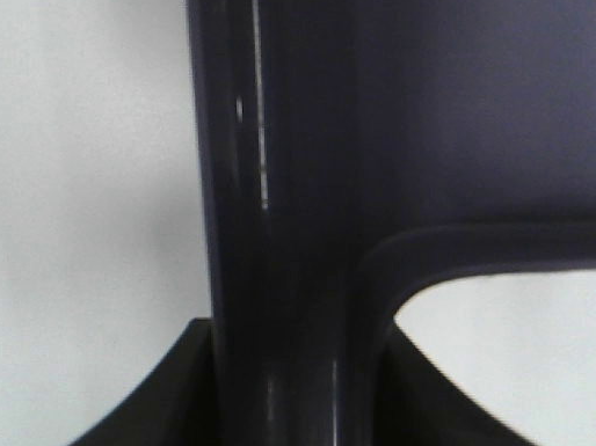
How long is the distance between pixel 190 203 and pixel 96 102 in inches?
1.61

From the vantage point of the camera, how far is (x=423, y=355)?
0.101 m

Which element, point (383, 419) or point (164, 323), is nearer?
point (383, 419)

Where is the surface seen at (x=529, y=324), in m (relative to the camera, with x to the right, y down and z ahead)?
(0.082, 0.036, 0.207)

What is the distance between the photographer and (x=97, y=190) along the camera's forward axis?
0.175 metres

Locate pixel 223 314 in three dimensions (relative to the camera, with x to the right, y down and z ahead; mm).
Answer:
(-16, 19, 122)

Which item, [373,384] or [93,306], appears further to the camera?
[93,306]

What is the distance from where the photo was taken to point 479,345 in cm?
20.7

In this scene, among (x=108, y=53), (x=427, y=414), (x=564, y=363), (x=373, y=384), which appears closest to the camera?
(x=427, y=414)

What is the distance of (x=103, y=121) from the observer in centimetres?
17.0

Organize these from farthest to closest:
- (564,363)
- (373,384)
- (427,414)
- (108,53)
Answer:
(564,363) > (108,53) > (373,384) > (427,414)

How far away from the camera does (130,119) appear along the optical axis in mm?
172

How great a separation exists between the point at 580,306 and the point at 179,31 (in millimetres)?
166

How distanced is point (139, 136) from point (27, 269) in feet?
0.179

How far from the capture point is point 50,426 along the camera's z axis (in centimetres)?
19.1

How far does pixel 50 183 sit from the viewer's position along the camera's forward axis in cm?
17.2

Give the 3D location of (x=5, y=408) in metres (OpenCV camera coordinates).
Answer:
(-0.095, 0.060, 0.187)

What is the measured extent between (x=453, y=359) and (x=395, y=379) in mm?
124

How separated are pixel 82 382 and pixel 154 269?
4.5 centimetres

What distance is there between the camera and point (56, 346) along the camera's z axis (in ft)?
0.608

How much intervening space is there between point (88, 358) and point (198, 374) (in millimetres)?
109

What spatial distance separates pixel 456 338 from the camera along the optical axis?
0.205 m

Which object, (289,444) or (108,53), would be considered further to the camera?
(108,53)
